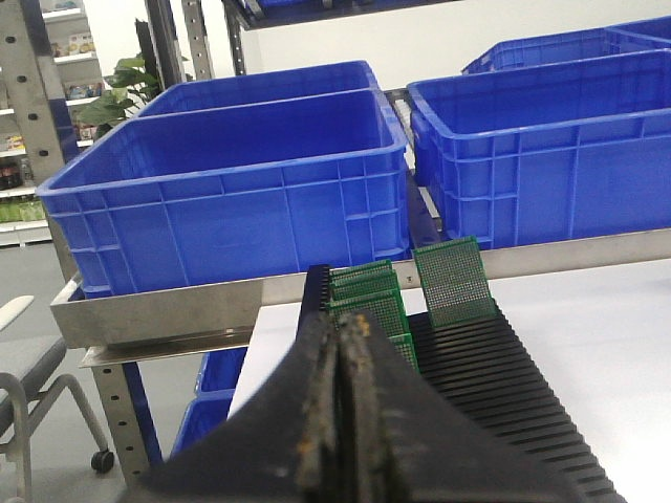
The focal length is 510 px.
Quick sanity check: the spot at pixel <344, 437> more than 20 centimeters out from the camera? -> no
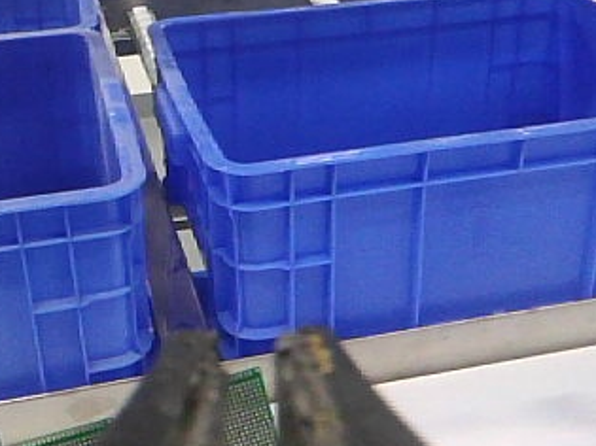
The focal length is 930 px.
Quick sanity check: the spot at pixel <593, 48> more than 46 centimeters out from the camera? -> yes
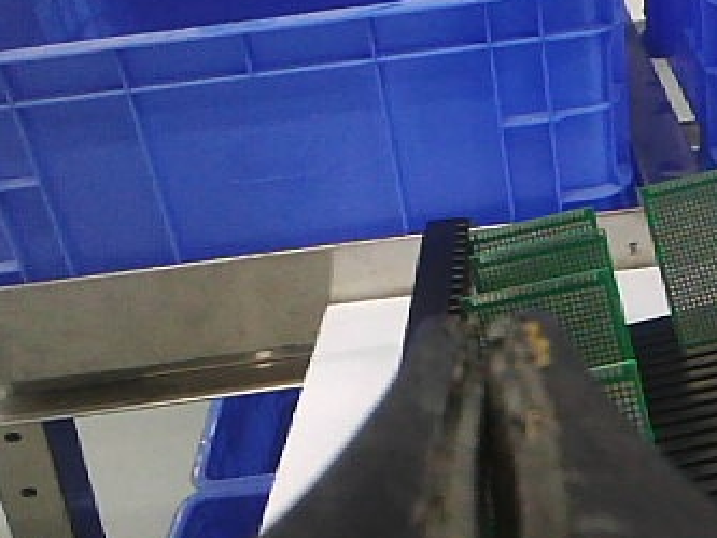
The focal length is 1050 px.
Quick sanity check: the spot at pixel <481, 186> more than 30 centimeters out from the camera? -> yes
